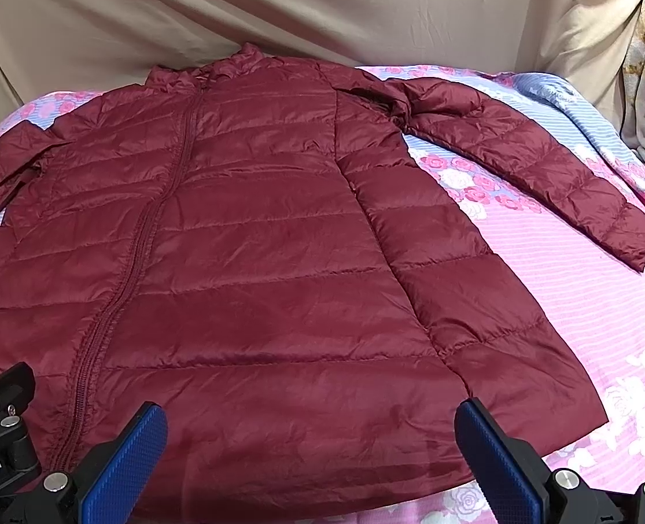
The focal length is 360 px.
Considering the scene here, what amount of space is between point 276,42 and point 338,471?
0.622m

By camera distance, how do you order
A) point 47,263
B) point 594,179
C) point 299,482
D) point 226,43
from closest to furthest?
point 299,482
point 47,263
point 594,179
point 226,43

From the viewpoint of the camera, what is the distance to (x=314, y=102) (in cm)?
42.2

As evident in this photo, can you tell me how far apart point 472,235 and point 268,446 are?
241mm

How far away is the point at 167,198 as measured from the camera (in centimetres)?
33.9

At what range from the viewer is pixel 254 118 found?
0.404 m

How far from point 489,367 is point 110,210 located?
38.1 centimetres

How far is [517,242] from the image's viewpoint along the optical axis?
0.322 m

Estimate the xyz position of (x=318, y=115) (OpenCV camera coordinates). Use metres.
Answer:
(-0.003, -0.179, 0.408)

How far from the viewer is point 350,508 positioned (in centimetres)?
14.5

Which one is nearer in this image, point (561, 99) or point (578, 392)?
point (578, 392)

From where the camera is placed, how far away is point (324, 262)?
0.885 ft

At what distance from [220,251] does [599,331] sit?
34.5cm

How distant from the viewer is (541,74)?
19.76 inches

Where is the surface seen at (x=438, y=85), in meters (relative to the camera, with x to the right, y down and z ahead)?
(0.174, -0.268, 0.467)

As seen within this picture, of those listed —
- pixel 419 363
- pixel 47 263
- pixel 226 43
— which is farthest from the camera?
pixel 226 43

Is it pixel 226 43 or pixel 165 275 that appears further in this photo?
pixel 226 43

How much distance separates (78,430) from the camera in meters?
0.165

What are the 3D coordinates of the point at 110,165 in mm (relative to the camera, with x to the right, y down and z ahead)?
(-268, -133, 387)

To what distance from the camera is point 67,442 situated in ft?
0.518

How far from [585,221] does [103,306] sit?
505 millimetres

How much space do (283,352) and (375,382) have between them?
2.33 inches

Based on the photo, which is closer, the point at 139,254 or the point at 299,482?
the point at 299,482
